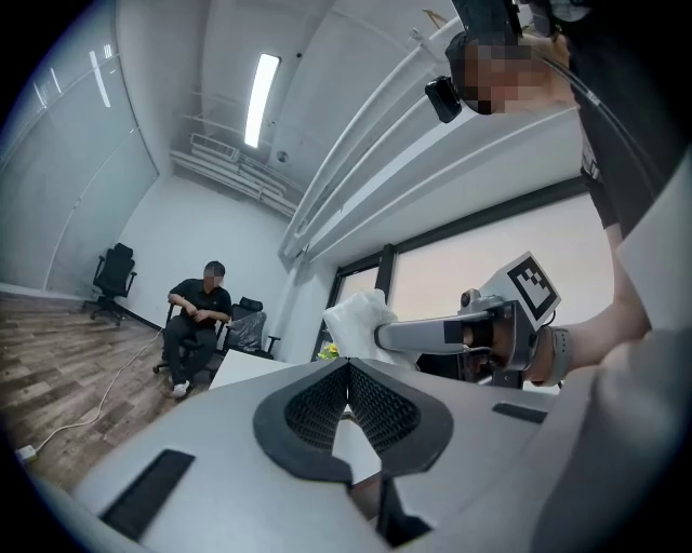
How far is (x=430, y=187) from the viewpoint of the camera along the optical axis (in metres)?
0.813

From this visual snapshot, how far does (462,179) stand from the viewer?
2.160 feet

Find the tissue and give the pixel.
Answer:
[357, 317]

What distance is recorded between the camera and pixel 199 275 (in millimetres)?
2160

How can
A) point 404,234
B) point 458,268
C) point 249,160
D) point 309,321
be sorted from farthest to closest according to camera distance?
point 249,160
point 309,321
point 404,234
point 458,268

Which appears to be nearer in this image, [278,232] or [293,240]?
[293,240]

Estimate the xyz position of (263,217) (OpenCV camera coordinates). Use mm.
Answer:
(-1641, -1195, 2929)

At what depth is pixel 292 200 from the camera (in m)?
2.830

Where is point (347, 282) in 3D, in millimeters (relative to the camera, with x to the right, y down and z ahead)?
(18, 60, 2023)

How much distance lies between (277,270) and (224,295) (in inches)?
59.87

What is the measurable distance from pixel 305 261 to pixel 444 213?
2321mm

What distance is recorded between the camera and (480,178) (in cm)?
60.8

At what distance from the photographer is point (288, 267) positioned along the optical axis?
310.5 centimetres

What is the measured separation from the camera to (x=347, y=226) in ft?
5.617

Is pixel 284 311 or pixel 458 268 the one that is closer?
pixel 458 268

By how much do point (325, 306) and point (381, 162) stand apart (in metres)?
1.713

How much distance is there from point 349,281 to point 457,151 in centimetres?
162.4

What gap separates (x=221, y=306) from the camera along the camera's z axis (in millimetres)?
1452
